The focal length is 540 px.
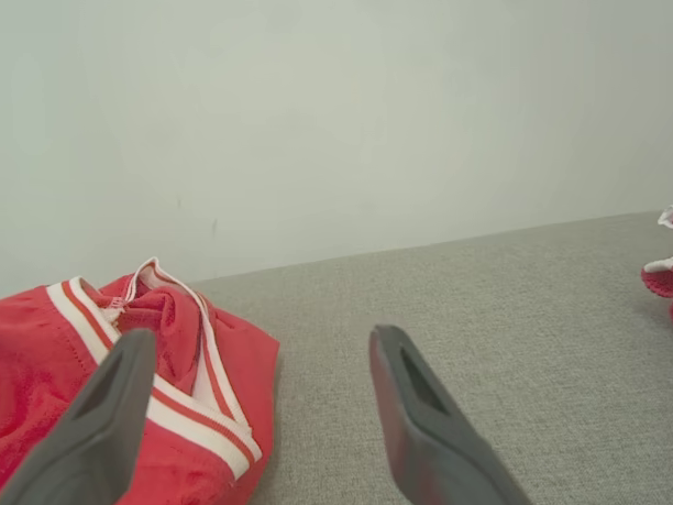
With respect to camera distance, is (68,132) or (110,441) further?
(68,132)

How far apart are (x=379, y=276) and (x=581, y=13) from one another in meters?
0.368

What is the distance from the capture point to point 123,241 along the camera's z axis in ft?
2.093

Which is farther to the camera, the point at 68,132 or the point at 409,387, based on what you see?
the point at 68,132

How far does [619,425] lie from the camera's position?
24.8cm

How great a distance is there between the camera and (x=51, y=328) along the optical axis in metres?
0.200

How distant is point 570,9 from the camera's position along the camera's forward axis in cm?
59.1

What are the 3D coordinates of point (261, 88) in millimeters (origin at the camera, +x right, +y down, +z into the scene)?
(-81, -173, 597)

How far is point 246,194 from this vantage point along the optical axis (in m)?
0.630

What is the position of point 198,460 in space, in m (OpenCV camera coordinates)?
(-0.050, 0.076, 0.185)

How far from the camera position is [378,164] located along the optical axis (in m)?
0.628

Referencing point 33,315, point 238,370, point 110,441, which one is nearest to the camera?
point 110,441

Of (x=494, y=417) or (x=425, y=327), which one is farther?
(x=425, y=327)

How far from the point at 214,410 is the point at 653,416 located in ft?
0.656

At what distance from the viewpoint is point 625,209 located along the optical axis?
2.148ft

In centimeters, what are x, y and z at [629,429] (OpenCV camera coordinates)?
(13.2, 8.0, 24.5)

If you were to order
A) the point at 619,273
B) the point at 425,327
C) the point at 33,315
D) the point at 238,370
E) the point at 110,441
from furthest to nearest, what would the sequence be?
1. the point at 619,273
2. the point at 425,327
3. the point at 238,370
4. the point at 33,315
5. the point at 110,441

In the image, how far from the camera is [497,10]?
58.9cm

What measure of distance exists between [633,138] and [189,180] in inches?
19.29

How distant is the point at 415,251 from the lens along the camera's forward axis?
0.488m

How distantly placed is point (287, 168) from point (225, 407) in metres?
0.438

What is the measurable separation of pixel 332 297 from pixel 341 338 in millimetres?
64

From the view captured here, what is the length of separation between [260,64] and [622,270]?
40.2 cm
